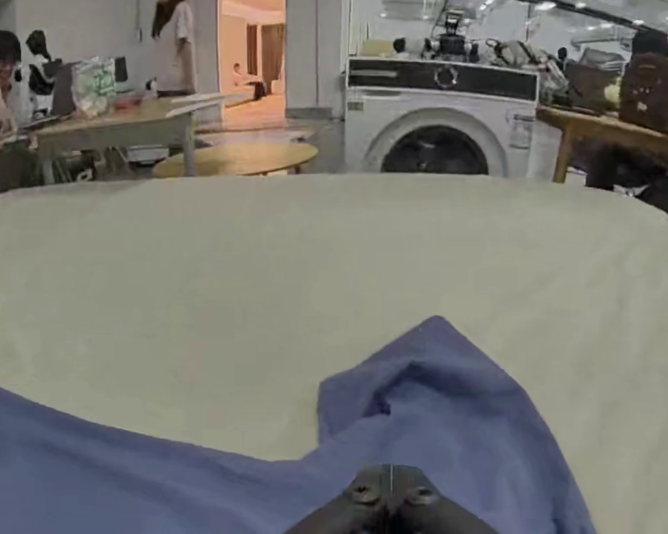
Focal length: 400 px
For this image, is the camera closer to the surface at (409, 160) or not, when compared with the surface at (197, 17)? Yep
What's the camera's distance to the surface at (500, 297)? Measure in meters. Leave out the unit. 0.409
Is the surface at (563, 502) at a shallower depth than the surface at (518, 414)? Yep
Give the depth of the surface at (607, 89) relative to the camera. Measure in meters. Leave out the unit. 1.033
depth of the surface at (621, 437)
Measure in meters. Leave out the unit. 0.227
